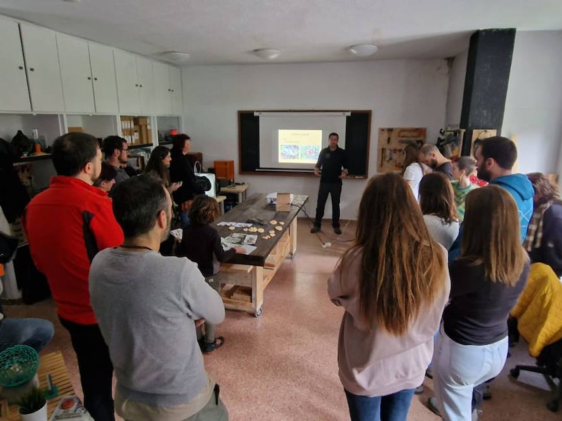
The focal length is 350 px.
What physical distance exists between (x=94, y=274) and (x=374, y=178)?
101cm

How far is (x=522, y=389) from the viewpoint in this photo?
7.83ft

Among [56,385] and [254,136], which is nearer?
[56,385]

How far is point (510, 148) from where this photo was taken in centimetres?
230

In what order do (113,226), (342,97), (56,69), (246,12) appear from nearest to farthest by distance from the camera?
(113,226), (246,12), (56,69), (342,97)

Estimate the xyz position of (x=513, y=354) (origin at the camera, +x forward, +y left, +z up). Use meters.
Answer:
(2.77, -1.82, -1.13)

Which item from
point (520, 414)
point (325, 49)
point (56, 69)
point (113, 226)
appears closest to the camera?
point (113, 226)

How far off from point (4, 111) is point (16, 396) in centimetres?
280

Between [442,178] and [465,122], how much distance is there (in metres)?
2.21

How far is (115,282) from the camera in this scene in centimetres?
107

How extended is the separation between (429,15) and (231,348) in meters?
3.29

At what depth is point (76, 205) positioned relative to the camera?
148cm

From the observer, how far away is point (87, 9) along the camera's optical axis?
2913mm

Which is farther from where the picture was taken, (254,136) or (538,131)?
(254,136)

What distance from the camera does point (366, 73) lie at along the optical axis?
569cm

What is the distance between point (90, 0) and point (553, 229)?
146 inches

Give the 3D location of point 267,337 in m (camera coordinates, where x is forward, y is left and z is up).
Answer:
(2.95, 0.12, -1.06)

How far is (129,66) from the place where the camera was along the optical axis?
484 cm

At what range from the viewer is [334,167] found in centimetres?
567

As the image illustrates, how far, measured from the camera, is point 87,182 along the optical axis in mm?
1594

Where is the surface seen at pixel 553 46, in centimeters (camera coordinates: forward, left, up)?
(349, -269, 162)

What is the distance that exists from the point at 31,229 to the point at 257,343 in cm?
189

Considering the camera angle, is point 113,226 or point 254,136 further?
point 254,136
